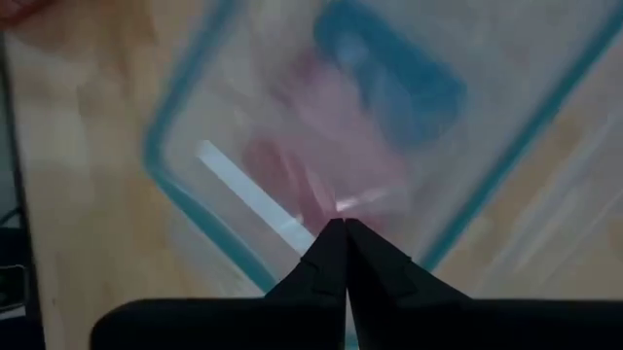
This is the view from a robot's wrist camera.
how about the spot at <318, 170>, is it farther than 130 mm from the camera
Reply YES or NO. YES
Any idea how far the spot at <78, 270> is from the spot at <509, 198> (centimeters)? The distance is about 40 cm.
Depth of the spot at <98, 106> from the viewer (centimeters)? The camera is 33 cm from the spot at <98, 106>.
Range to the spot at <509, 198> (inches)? 7 in or so.
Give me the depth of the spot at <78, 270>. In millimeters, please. 327 mm.
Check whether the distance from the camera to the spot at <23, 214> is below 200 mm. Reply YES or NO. NO
